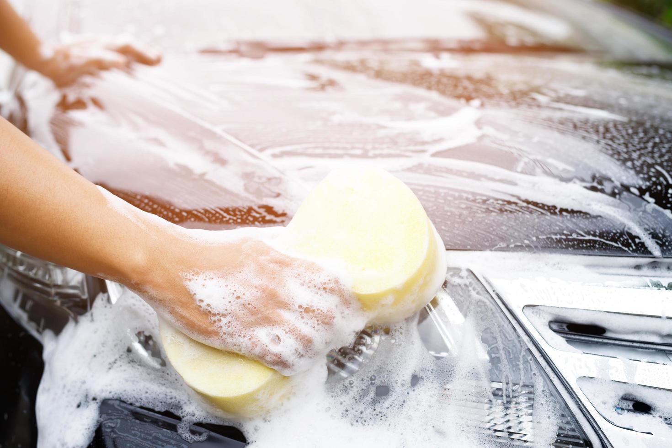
Is the foam-covered sponge seen at x=368, y=258 more distant from the camera than 250 mm? Answer in JSON.
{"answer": true}
Is point x=617, y=252 more distant from the camera than 300 mm? Answer in JSON.
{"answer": true}
Is point x=110, y=218 more distant from the camera than 500 mm? Answer in JSON.
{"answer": false}
